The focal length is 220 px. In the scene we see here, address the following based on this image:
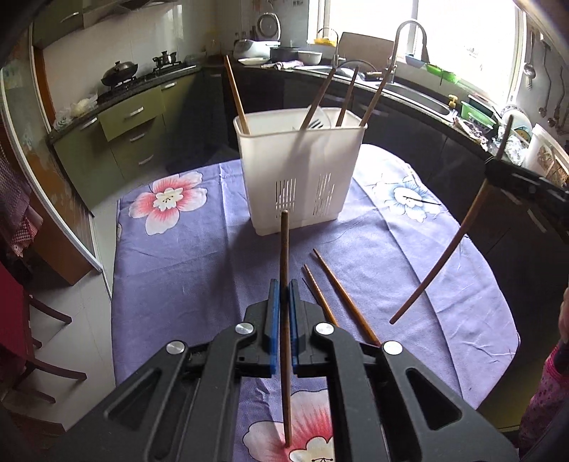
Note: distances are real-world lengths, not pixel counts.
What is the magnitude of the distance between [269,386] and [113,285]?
0.875ft

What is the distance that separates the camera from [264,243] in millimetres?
304

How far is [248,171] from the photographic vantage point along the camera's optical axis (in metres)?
0.22

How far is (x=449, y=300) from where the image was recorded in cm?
24.0

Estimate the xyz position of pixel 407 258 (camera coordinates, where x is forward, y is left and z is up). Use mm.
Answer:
(288, -186, -38)

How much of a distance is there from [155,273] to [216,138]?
5.905 feet

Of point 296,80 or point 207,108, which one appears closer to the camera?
point 296,80

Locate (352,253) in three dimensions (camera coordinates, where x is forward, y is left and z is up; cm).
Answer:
(29.5, -9.8, -2.9)

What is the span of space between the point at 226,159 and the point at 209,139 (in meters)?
0.31

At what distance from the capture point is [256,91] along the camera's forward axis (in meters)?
1.09

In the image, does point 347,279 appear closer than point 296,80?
Yes

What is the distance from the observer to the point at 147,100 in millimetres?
1072

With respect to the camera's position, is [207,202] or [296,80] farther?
[296,80]

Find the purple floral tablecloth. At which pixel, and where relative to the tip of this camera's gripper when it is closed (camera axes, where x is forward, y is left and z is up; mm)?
(185, 270), offset (143, 132, -16)

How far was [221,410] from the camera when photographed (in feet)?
0.14

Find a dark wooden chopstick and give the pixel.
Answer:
[284,248]

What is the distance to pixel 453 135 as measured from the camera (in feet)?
1.70

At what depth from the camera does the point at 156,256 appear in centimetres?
28.7

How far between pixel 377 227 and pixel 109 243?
5.247 ft

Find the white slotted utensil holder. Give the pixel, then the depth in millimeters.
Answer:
(302, 170), 236 millimeters
